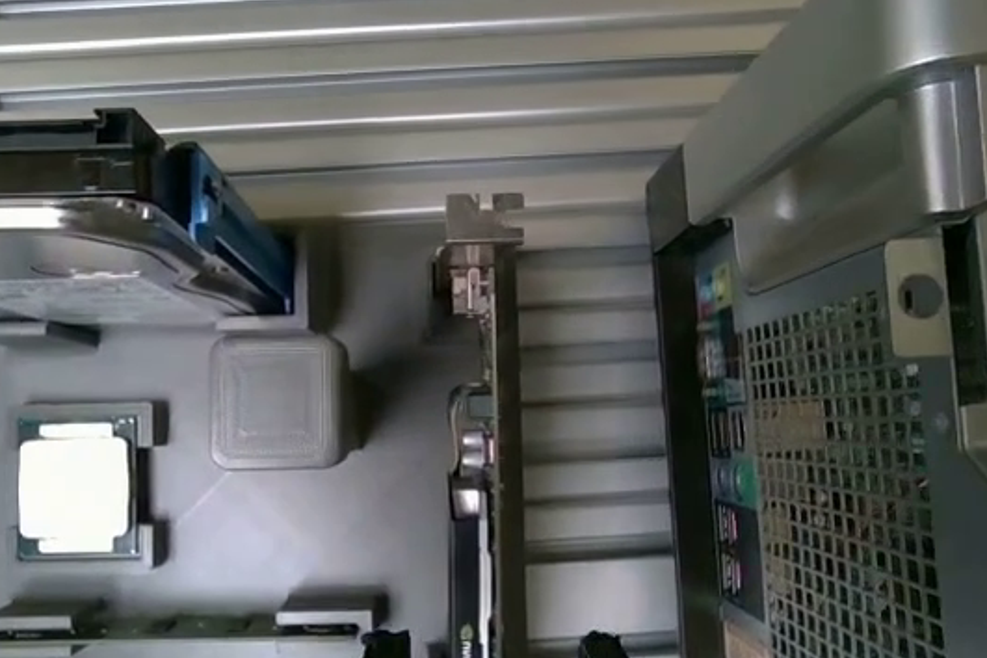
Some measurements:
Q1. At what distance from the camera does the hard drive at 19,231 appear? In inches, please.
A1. The hard drive at 19,231 sits about 6 inches away.

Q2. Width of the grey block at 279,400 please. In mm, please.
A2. My estimate is 30 millimetres.

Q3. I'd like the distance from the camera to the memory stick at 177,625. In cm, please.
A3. Approximately 28 centimetres.

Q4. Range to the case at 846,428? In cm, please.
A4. About 19 centimetres.

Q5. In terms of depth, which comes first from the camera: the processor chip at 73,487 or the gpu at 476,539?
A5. The gpu is nearer.

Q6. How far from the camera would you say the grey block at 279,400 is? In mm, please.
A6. I'd estimate 155 millimetres.

